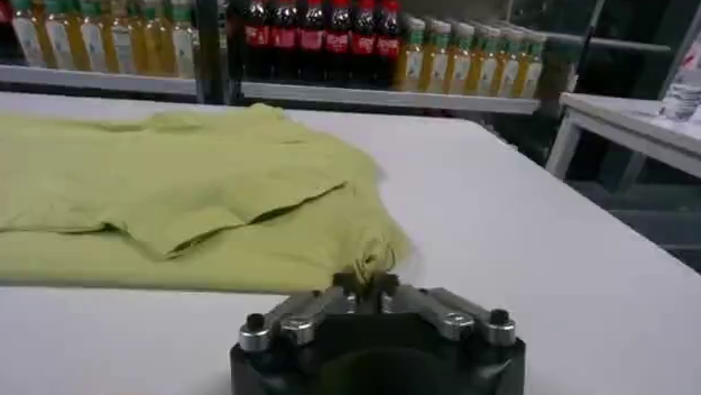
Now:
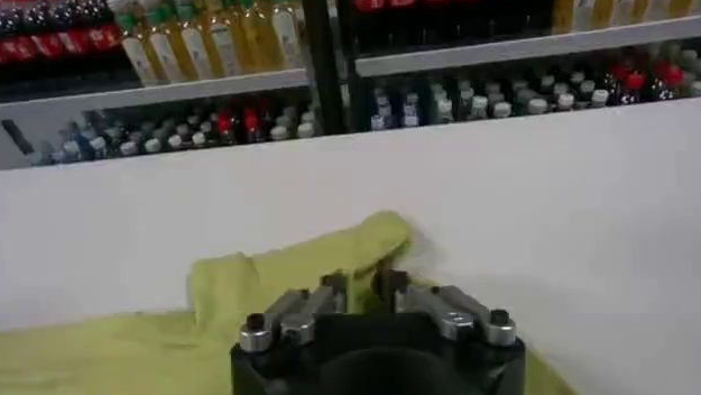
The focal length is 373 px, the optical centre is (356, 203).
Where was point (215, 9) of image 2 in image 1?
[119, 14]
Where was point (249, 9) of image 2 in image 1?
[152, 21]
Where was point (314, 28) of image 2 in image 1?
[205, 53]
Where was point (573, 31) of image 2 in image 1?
[405, 91]
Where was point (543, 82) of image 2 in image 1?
hidden
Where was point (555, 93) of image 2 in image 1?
hidden
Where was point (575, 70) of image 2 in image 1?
hidden
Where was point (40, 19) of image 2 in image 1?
out of view
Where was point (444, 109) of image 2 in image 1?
hidden
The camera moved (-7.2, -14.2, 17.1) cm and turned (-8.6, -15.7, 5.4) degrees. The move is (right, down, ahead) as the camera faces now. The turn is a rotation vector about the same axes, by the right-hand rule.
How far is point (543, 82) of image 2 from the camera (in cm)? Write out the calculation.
Match in image 1: hidden, so can't triangulate
Depth ≈ 85.2 cm
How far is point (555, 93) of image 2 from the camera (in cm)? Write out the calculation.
Match in image 1: hidden, so can't triangulate
Depth ≈ 84.3 cm
